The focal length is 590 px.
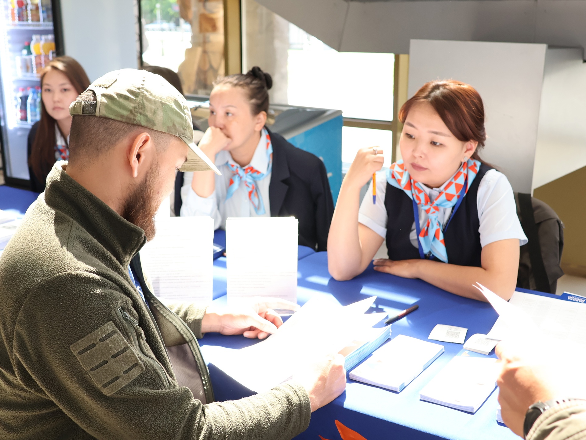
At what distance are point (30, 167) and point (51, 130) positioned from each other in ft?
0.98

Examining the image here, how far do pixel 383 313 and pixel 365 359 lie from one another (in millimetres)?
146

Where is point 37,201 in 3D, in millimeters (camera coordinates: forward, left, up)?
(1136, 491, 35)

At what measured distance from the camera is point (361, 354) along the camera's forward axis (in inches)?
57.5

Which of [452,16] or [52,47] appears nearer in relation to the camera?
[452,16]

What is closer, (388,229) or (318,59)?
(388,229)

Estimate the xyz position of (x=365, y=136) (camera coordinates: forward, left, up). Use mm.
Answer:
(5923, -736, 846)

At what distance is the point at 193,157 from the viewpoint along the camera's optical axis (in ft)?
4.15

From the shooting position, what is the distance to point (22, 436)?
1.09m

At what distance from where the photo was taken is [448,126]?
1.97 meters

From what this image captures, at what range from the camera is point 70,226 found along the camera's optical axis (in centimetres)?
107

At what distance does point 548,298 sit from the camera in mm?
1848

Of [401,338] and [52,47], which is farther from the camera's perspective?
[52,47]

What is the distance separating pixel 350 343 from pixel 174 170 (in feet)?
2.03

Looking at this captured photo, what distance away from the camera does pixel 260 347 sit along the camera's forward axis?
1512mm

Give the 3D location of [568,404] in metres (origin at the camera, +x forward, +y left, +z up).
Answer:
(0.87, -0.41, -0.28)

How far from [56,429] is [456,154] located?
1503 mm

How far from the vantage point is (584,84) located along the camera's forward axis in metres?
3.19

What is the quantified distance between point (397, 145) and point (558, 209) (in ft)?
5.75

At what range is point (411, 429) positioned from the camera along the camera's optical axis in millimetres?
1194

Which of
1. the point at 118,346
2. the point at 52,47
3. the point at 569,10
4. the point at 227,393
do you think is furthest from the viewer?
the point at 52,47

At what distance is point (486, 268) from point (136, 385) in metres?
1.29

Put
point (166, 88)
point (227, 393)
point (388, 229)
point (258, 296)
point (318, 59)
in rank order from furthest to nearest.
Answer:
point (318, 59) > point (388, 229) > point (258, 296) > point (227, 393) > point (166, 88)
